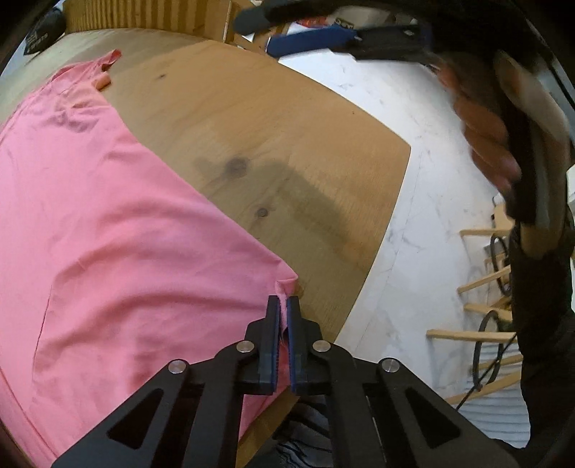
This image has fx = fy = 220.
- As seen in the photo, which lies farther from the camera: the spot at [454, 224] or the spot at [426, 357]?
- The spot at [454, 224]
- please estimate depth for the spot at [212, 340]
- 4 inches
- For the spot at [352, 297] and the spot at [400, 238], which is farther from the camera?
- The spot at [400, 238]
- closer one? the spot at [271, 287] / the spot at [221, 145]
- The spot at [271, 287]
